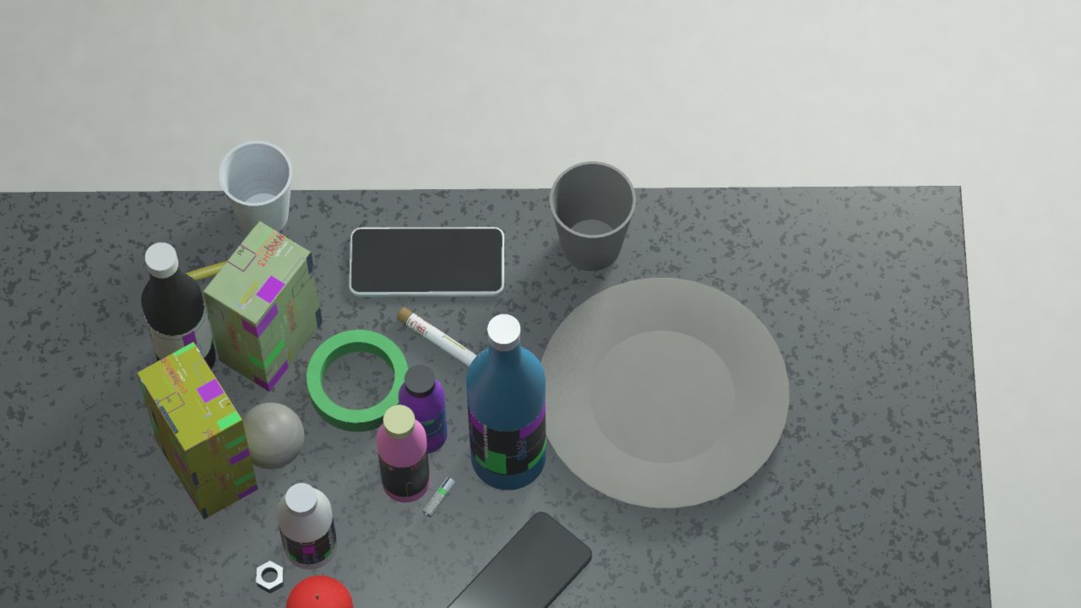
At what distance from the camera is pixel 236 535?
307.3 centimetres

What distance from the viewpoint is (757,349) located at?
10.315 ft

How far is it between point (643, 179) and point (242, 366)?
963 millimetres

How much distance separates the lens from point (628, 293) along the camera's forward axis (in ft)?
10.401

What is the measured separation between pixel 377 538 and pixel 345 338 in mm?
214

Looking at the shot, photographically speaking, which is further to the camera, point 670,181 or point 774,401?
point 670,181

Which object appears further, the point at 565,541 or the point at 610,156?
the point at 610,156

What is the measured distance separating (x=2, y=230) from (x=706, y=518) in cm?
79.8

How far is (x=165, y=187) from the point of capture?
3.951 metres

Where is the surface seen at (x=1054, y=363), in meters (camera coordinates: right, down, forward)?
(0.641, 0.074, 3.838)

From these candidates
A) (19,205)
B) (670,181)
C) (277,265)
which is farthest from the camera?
(670,181)

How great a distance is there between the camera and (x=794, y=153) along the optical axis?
3969mm

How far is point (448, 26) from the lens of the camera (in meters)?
4.052

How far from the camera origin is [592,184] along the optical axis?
3.167 m

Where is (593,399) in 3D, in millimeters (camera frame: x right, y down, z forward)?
(54, 97, 3132)

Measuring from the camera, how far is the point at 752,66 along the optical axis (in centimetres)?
402.5

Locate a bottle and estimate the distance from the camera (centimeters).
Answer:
(506, 409), 292.0 centimeters

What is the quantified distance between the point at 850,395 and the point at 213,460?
655 mm
